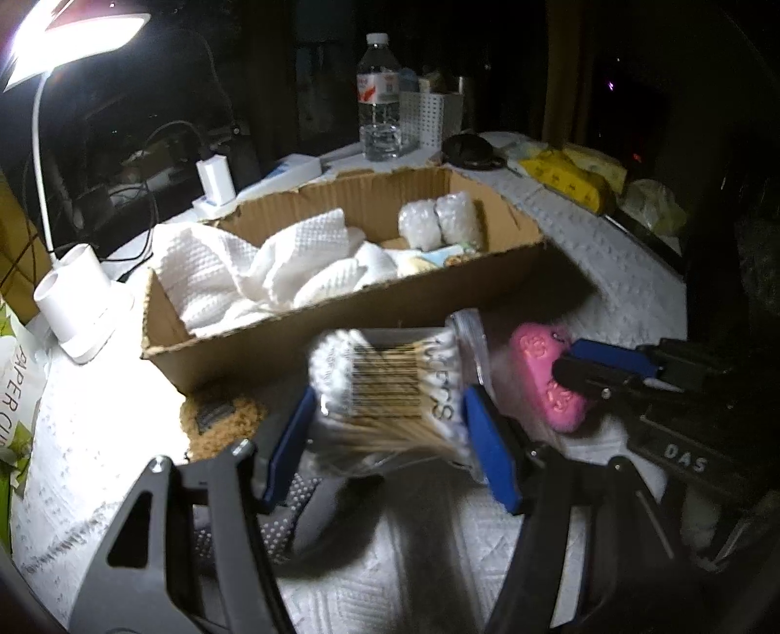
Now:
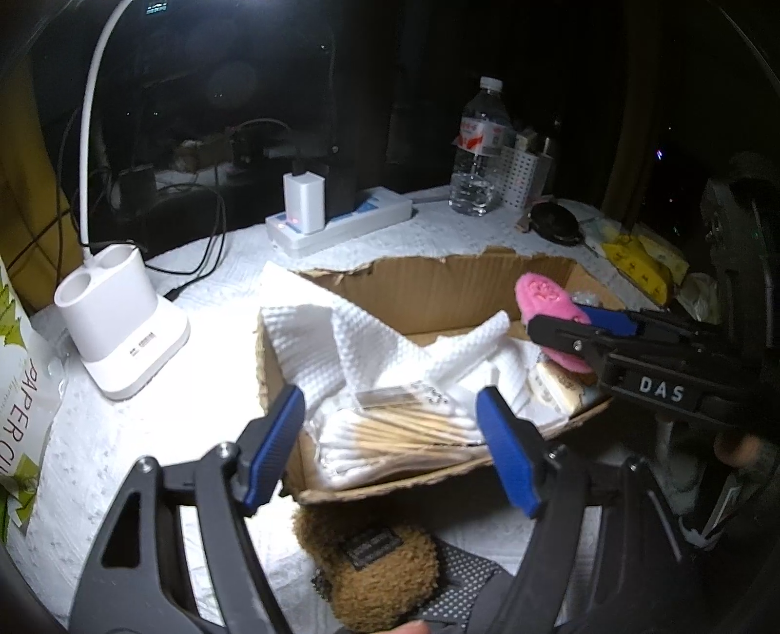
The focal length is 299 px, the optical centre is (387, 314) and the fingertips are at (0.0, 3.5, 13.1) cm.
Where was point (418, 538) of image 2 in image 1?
[250, 408]
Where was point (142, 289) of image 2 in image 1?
[98, 276]
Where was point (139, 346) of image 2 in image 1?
[98, 319]
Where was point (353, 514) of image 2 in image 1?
[208, 393]
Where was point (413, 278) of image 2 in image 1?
[276, 210]
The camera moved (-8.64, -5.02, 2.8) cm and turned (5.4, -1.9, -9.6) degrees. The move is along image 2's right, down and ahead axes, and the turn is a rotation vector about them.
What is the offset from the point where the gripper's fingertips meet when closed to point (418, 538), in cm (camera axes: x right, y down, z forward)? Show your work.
Match in image 1: (250, 408)
Lens distortion: too large to triangulate
Depth by eye: about 10.4 cm
Right of the camera: about 1.4 cm
Down from the camera: about 9.9 cm
From the fingertips = (right, down, depth) - fingertips = (1.4, 9.9, 10.4) - (0.0, 3.5, 13.1) = (1.4, 6.4, -2.7) cm
Would closing now pinch that exact spot? no
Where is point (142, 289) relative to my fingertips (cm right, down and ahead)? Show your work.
Match in image 1: (98, 276)
Lens distortion: too large to triangulate
Depth by eye: about 18.8 cm
Right of the camera: about -20.6 cm
Down from the camera: about -2.1 cm
From the fingertips = (right, down, depth) - fingertips = (-20.6, -2.1, 18.8) - (0.0, 3.5, 13.1) = (-20.6, -5.6, 5.7) cm
Would closing now pinch that exact spot? no
